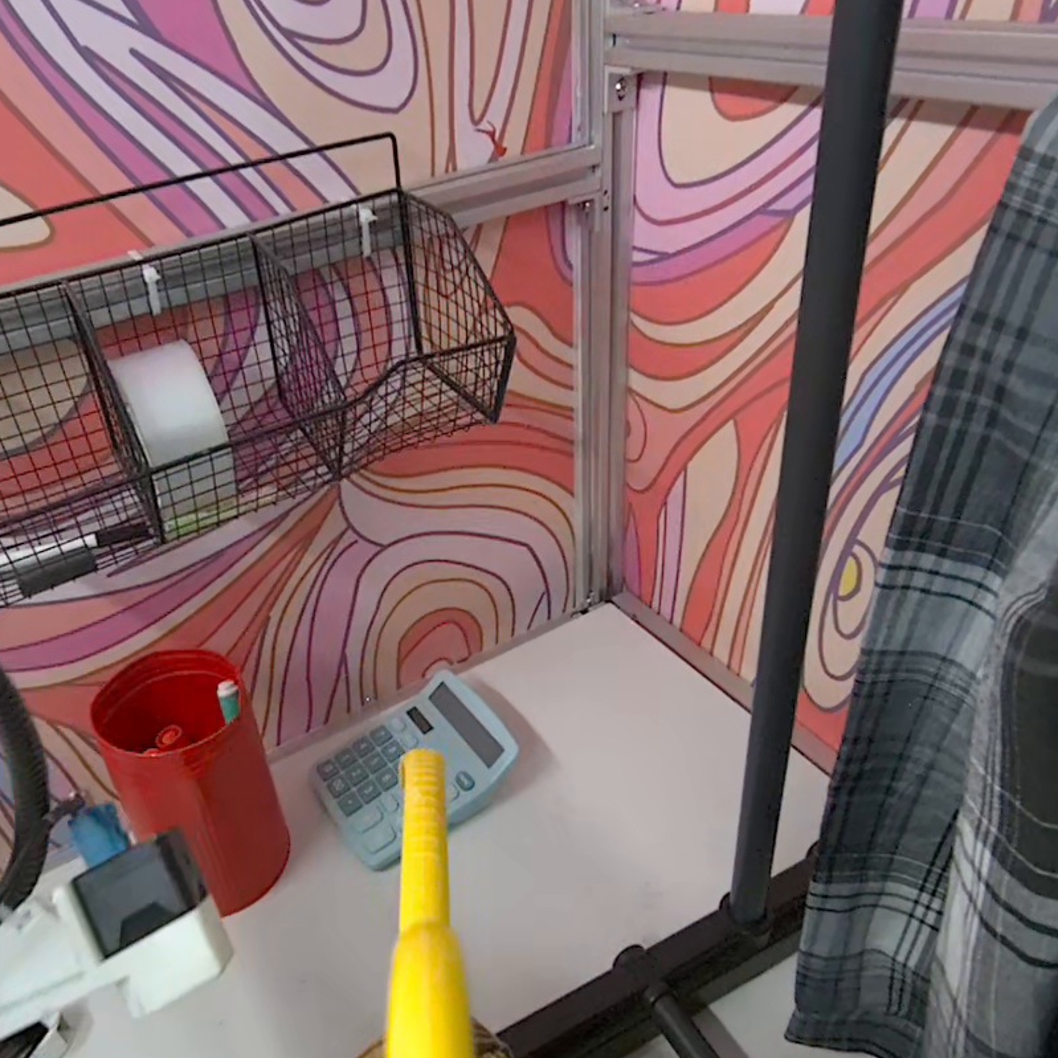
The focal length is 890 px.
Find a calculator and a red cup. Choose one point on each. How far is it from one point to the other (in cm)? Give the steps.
Calculator: at (442, 722), depth ≈ 73.8 cm
Red cup: at (187, 766), depth ≈ 56.9 cm
Gap in the image plane ≈ 16.2 cm
Depth gap = 73.8 - 56.9 = 16.9 cm
Total distance = √(gap in the image plane² + depth gap²) = √(16.2² + 16.9²) = 23.4 cm
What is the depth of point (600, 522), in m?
0.89
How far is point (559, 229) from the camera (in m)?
0.74
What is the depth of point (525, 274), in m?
0.74
